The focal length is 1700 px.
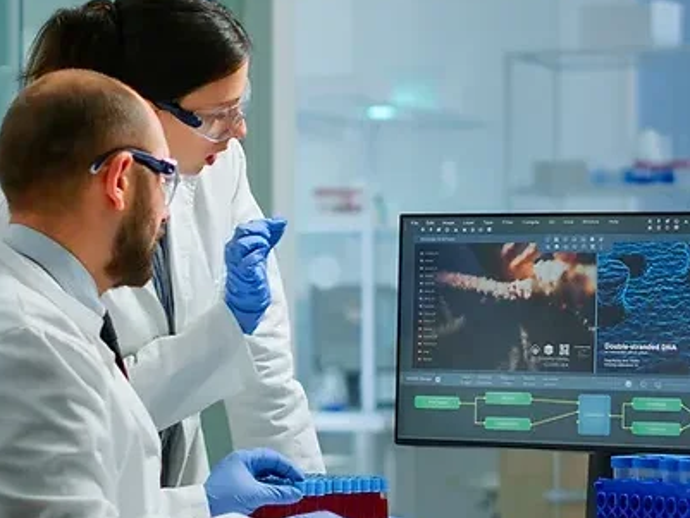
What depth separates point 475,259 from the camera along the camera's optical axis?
2550 millimetres

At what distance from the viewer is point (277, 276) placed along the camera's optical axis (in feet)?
9.76

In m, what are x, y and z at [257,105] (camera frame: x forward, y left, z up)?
(4.24, 0.22, 0.38)

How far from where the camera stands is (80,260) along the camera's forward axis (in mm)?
1972

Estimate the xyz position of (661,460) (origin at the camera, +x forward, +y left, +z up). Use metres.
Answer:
(2.31, -0.43, -0.27)

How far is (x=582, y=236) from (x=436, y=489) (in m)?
3.78

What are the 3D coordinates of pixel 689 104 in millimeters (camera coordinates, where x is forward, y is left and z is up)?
(7006, -1414, 636)

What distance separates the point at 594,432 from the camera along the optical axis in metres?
2.46

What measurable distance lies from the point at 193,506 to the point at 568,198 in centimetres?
468

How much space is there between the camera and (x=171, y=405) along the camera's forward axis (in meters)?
2.60

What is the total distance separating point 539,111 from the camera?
6491mm

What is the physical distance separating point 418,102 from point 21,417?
4885 mm

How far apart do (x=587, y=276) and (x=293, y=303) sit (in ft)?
6.44

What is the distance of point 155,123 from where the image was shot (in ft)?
6.57

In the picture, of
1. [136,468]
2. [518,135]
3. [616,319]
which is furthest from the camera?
[518,135]

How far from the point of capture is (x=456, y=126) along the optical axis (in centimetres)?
648

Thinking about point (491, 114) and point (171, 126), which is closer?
point (171, 126)

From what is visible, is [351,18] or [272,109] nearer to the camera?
[272,109]

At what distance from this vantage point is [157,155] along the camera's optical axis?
198cm

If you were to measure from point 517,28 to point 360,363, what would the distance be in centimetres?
143

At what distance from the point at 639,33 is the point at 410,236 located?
147 inches

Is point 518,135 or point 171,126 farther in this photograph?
point 518,135

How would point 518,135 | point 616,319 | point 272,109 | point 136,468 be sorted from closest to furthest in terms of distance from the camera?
1. point 136,468
2. point 616,319
3. point 272,109
4. point 518,135
